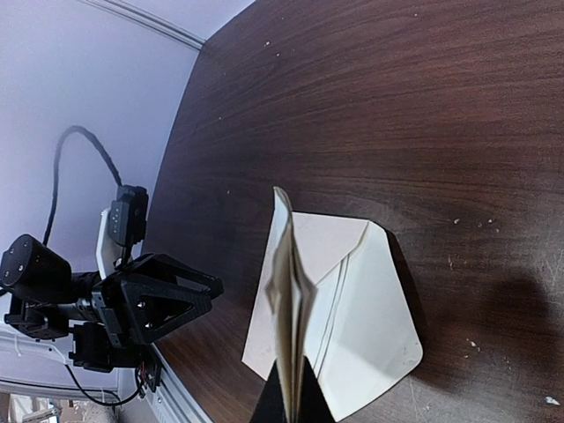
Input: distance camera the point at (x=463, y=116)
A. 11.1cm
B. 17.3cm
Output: B
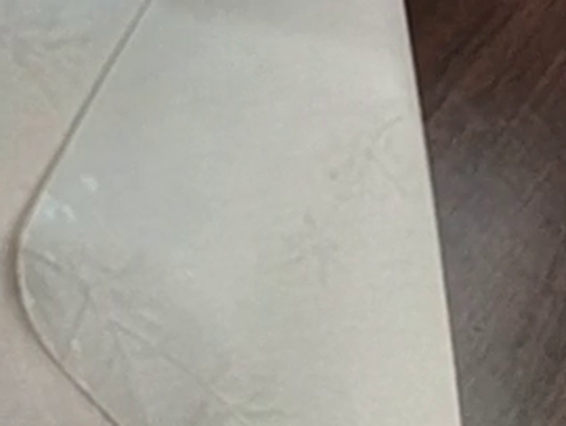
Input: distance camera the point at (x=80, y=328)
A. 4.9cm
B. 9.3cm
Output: B
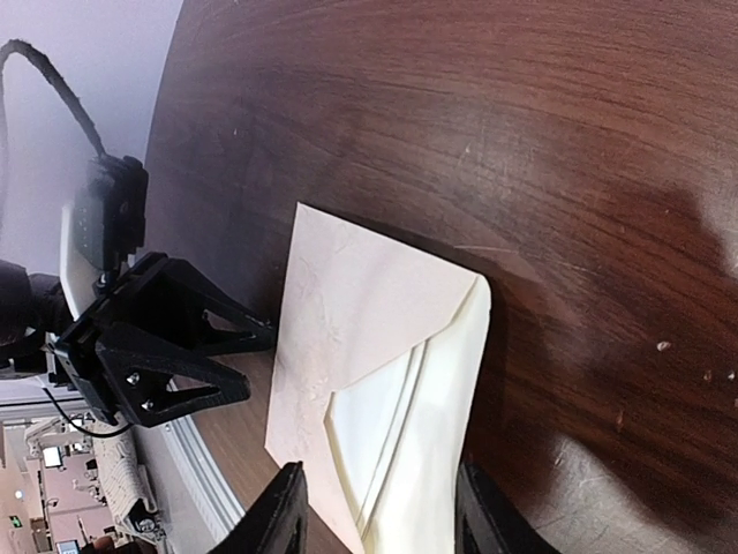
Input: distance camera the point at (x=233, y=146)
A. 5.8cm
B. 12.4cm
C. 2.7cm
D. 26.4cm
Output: D
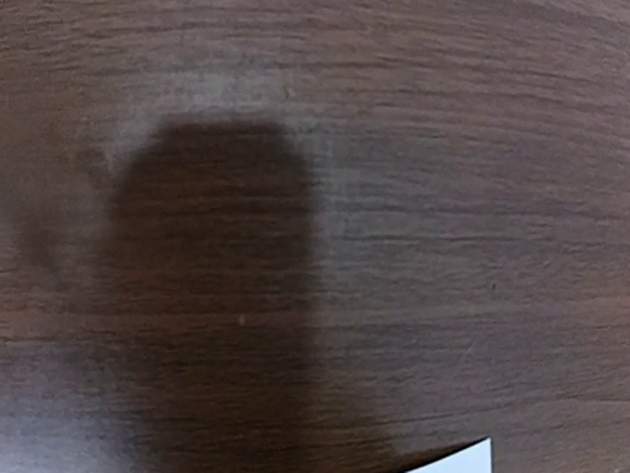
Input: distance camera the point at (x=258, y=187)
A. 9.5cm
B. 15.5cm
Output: A
